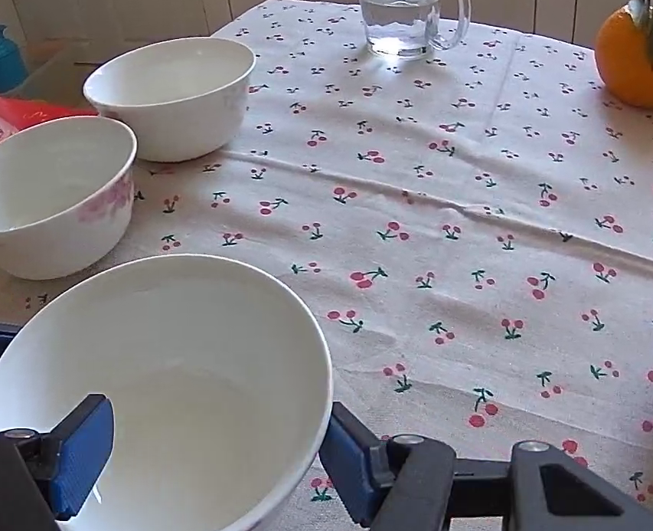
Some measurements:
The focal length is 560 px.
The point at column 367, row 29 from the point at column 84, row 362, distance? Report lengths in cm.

Approximately 40.0 centimeters.

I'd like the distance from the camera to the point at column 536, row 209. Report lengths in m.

The depth is 0.318 meters.

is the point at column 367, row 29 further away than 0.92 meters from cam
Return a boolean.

False

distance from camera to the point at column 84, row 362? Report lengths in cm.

17.2 centimeters.

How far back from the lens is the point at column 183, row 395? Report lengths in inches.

Somewhere near 7.0 inches.

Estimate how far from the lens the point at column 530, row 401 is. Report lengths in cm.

Estimated at 22.9 centimeters.

